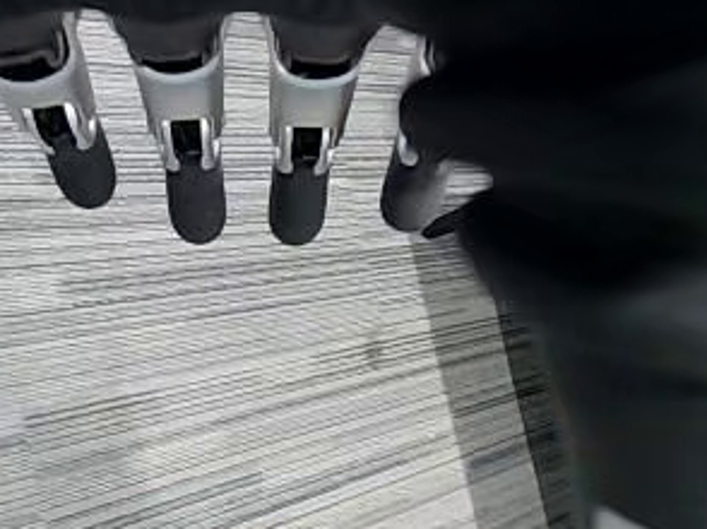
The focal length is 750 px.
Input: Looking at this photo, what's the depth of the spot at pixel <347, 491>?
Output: About 83.3 centimetres.
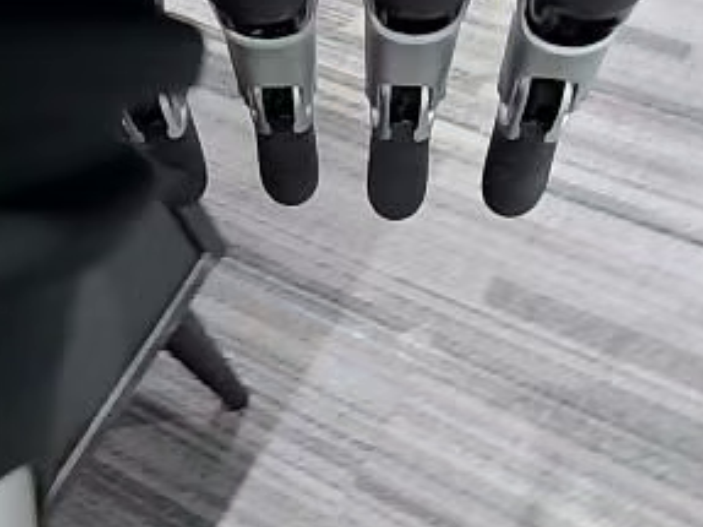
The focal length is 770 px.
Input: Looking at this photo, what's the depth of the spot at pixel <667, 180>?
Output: About 72.1 centimetres.
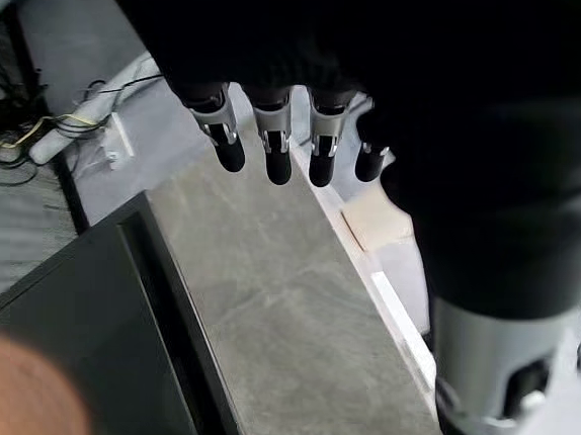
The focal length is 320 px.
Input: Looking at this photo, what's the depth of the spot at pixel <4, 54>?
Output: About 108.0 centimetres.
